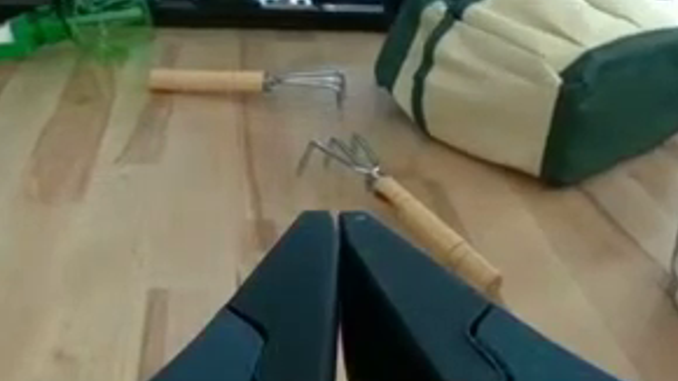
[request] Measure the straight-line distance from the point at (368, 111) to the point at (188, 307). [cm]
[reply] The distance is about 26.3cm.
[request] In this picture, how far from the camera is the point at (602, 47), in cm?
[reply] Estimated at 45.4cm.
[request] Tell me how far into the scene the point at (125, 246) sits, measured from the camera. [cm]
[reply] Somewhere near 40.1cm.
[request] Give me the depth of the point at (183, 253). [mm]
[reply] Looks like 402mm.
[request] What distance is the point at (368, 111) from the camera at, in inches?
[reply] Somewhere near 22.9in.
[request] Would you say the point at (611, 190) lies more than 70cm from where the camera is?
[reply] no
